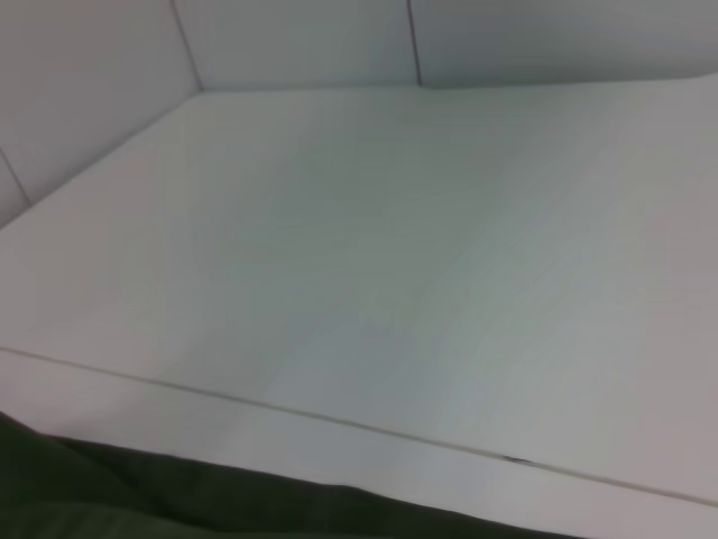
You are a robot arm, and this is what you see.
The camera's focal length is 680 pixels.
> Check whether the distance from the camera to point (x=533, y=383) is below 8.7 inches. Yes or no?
no
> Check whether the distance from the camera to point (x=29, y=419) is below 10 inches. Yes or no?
no
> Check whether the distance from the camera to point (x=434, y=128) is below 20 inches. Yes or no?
no
